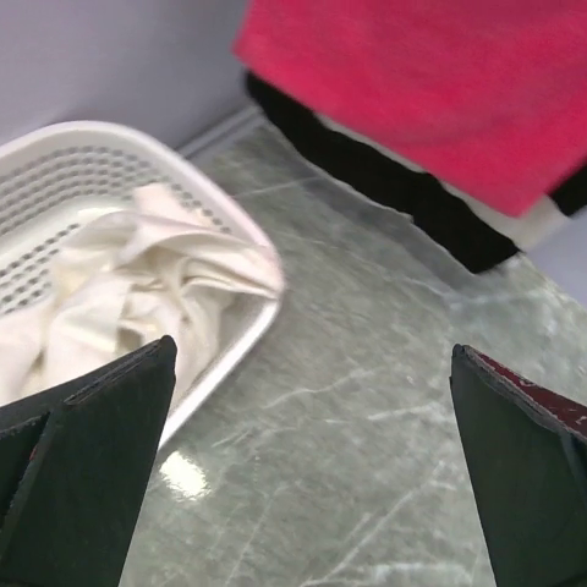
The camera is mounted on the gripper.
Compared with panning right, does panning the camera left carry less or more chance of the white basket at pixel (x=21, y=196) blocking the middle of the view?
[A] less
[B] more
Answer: B
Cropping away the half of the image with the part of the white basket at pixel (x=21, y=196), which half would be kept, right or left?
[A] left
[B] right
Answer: B
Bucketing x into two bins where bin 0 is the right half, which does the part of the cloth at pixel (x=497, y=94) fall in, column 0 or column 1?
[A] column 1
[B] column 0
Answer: B
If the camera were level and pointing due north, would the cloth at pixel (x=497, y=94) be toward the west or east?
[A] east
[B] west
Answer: A
